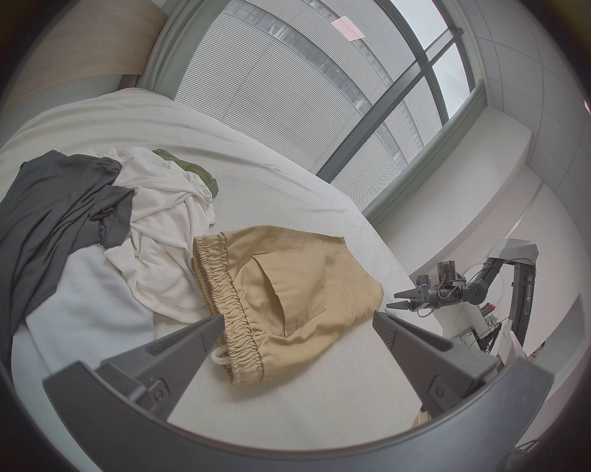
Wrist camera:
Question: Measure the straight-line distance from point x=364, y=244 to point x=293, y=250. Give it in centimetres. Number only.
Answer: 55.2

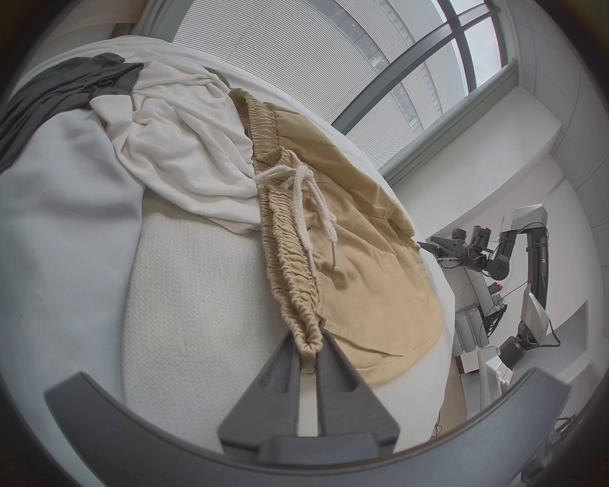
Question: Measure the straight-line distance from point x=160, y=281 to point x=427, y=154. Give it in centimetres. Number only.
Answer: 225.9

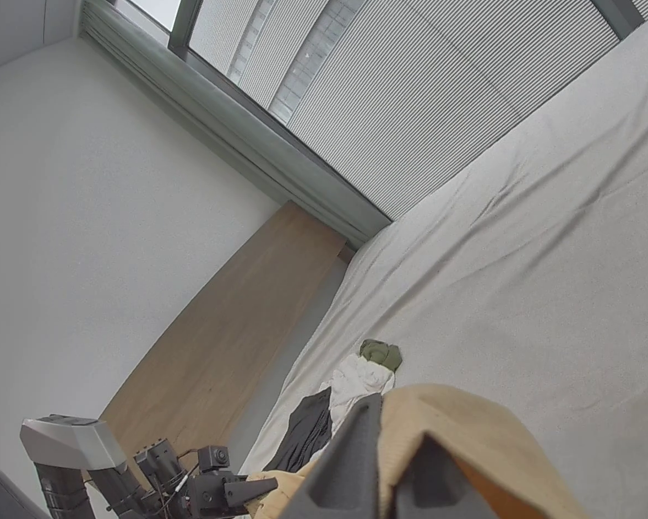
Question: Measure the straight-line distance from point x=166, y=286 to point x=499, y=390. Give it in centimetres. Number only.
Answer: 114.9

